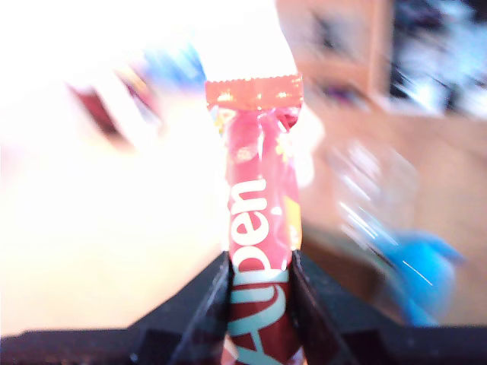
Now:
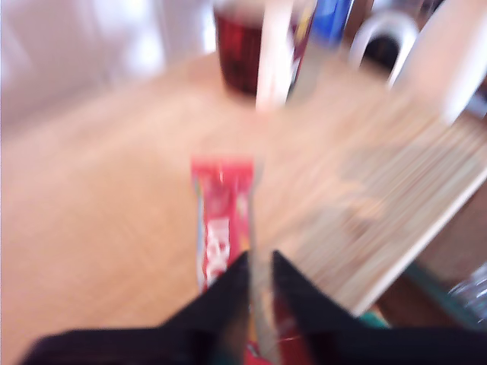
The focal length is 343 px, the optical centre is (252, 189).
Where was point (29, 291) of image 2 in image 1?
out of view
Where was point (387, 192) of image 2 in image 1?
hidden
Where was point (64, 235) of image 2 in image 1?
out of view
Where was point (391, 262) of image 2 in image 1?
hidden
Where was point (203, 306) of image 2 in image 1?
on the gripper
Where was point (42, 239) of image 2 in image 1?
out of view
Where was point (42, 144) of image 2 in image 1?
out of view
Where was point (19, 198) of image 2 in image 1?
out of view
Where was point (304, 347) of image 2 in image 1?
on the gripper
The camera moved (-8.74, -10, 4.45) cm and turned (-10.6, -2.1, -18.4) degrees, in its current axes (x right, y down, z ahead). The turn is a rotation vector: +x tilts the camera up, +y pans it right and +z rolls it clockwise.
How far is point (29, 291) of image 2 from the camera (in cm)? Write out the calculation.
Same point in image 1: out of view, so can't triangulate
Depth ≈ 24.7 cm
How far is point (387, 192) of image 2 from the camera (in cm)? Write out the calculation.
Same point in image 1: hidden, so can't triangulate
Depth ≈ 30.0 cm
